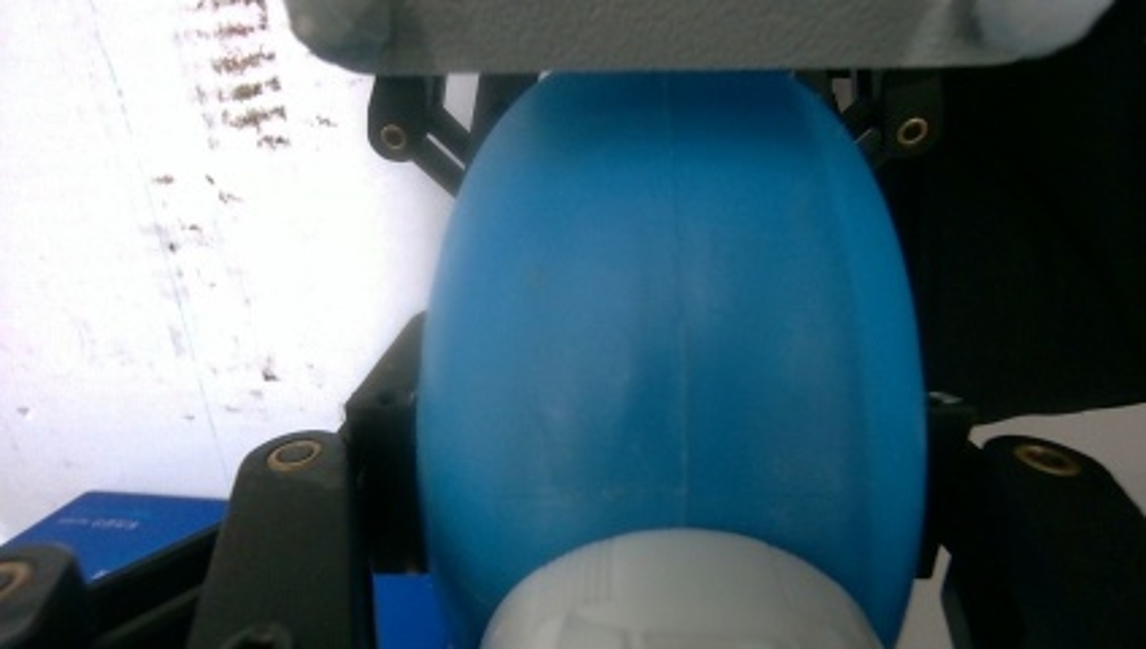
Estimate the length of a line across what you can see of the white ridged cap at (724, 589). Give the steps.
True size ≈ 3.3 cm
Opposite edges: (512, 589), (844, 589)
Size in pixels = 844 - 512 = 332 px
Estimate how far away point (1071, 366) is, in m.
0.346
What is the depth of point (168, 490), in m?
0.333
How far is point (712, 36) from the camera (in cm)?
4.5
